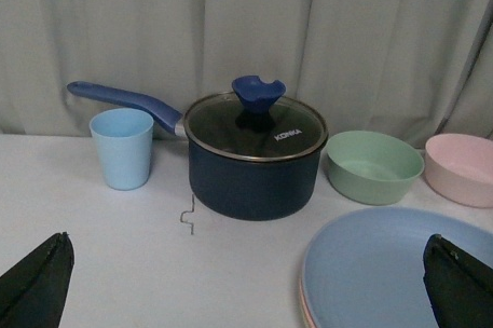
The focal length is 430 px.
how much distance between gripper fingers and the light blue plate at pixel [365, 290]
1. 1169 mm
2. 349 mm
3. 781 mm
4. 522 mm
Answer:
2.
